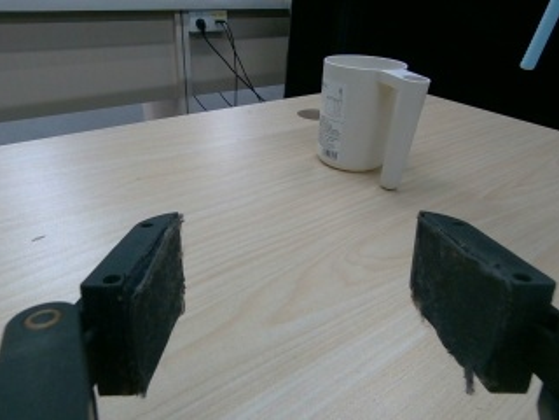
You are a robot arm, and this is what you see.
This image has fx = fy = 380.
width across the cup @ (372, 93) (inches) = 3.5
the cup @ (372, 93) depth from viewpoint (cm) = 32.5
